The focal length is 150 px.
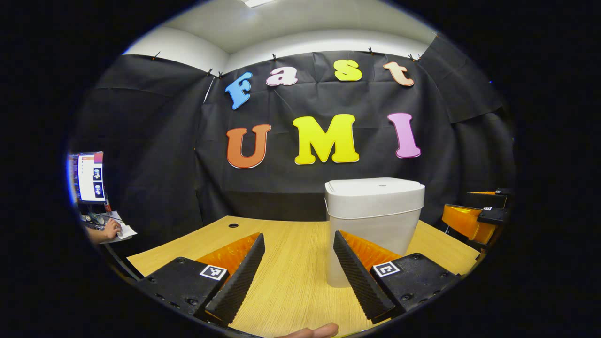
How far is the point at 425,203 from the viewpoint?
57.1 cm

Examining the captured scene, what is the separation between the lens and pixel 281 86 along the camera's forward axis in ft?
2.666

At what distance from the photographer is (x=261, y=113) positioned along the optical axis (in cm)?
82.4

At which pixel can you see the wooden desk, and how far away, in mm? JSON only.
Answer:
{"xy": [291, 281], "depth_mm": 280}

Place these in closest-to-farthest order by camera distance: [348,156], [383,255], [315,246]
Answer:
[383,255] < [315,246] < [348,156]

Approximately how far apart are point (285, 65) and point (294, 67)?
8.7cm

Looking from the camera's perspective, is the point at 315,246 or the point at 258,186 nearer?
the point at 315,246

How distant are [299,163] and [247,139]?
1.143ft

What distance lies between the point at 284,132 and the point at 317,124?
0.615ft

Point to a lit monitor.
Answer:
(89, 175)

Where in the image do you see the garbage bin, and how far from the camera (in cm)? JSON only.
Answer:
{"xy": [373, 226], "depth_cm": 21.1}

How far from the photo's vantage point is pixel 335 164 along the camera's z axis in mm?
753

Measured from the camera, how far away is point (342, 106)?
76.2 cm

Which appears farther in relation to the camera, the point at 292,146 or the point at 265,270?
the point at 292,146

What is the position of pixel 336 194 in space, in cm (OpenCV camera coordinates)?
(5.8, 3.9, 22.4)

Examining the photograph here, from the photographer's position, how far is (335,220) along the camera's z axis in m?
0.221

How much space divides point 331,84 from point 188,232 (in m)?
1.395

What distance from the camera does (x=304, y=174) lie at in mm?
764

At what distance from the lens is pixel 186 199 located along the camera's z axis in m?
0.743

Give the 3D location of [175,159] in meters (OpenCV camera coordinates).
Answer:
(-0.764, -0.090, 0.695)
